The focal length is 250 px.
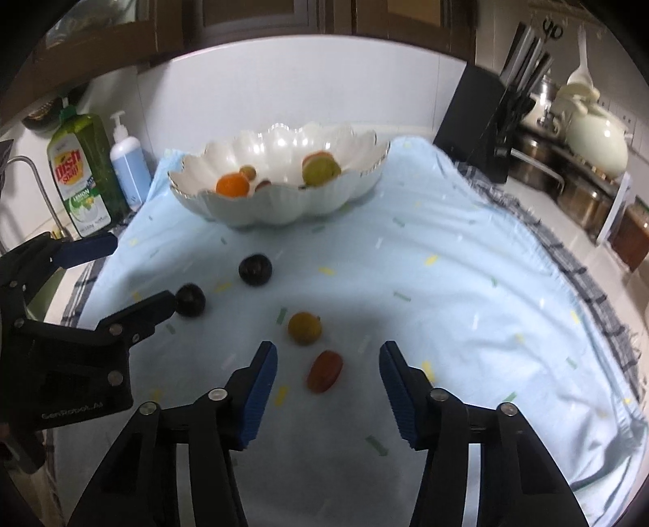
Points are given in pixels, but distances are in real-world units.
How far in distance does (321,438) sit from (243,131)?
449mm

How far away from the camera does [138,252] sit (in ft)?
0.806

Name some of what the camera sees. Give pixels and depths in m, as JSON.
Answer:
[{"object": "pump bottle", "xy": [130, 166], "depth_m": 0.281}, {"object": "yellow-brown fruit", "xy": [304, 327], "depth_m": 0.163}, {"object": "white scalloped bowl", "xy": [283, 206], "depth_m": 0.214}, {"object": "small red fruit", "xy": [324, 371], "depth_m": 0.146}]

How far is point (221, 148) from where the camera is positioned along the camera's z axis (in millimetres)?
346

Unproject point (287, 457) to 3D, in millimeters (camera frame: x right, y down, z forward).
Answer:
(-23, 103, 115)

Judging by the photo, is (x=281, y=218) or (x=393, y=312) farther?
(x=281, y=218)

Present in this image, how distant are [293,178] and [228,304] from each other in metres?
0.226

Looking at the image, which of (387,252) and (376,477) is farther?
(387,252)

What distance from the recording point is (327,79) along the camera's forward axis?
350 millimetres

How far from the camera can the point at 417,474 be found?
0.339ft

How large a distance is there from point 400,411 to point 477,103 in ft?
1.593

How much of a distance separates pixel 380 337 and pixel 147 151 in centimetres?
49.4

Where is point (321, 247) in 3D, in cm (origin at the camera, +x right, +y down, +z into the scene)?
(-0.6, -3.0, 24.1)

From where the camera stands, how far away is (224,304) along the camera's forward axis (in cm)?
19.6

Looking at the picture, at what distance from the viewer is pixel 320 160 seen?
279 mm

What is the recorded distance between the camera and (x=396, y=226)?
26.4cm

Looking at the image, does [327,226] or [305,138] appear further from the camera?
[305,138]

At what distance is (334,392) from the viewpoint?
0.475ft
